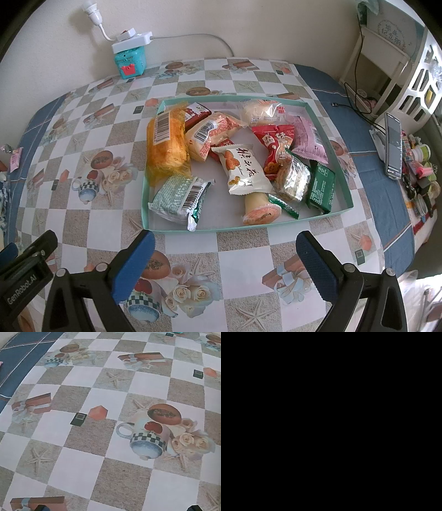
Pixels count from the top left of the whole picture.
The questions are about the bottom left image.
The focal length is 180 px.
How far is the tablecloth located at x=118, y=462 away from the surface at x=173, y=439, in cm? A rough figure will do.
Just about 9 cm.

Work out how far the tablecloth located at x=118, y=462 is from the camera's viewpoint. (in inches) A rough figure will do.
The depth is 9 in.

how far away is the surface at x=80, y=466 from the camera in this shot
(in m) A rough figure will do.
0.24 m or so.

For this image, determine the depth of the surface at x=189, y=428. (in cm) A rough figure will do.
About 25 cm.

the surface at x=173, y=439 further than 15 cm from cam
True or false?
true

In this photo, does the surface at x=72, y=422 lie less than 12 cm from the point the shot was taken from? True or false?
false

